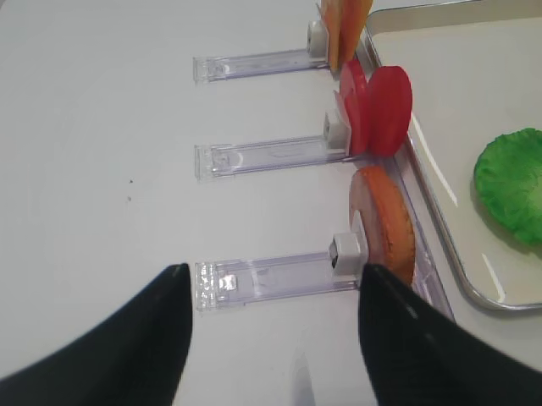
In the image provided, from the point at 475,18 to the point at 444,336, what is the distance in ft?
1.694

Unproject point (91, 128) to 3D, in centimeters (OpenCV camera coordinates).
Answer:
(-18.8, -5.8, 43.6)

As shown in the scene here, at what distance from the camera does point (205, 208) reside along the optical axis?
37.2 cm

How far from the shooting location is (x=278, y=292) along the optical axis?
0.323 metres

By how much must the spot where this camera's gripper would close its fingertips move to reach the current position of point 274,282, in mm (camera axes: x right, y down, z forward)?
(1, 50, 206)

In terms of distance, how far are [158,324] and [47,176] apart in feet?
1.205

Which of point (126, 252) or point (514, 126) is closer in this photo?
point (126, 252)

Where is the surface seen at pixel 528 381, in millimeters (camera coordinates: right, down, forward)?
(39, 30, 64)

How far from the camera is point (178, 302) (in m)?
0.104

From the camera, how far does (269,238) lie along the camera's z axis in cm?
35.1

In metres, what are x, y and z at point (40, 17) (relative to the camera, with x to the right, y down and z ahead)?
(-0.313, -0.225, 0.565)

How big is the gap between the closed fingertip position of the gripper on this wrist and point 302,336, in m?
0.201

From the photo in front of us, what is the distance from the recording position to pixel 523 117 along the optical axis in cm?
40.8

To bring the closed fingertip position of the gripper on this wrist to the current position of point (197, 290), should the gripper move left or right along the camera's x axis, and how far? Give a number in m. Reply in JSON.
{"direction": "left", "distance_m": 0.059}

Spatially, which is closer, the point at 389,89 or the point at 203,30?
the point at 389,89

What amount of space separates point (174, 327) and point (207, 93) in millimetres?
386

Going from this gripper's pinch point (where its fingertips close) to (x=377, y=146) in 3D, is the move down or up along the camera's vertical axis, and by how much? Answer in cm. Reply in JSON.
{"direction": "up", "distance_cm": 6.0}

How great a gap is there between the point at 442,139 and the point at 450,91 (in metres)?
0.068

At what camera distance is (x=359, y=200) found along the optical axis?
0.947 feet

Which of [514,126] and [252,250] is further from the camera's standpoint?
[514,126]

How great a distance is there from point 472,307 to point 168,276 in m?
0.277

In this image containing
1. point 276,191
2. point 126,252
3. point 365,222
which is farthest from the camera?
point 276,191

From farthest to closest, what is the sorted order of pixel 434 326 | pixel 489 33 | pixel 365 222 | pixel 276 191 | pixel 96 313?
1. pixel 489 33
2. pixel 276 191
3. pixel 96 313
4. pixel 365 222
5. pixel 434 326

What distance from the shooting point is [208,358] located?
0.297 m

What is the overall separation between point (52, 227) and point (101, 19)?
1.052 feet

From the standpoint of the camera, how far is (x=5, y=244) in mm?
361

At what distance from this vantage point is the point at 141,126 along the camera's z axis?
0.435 m
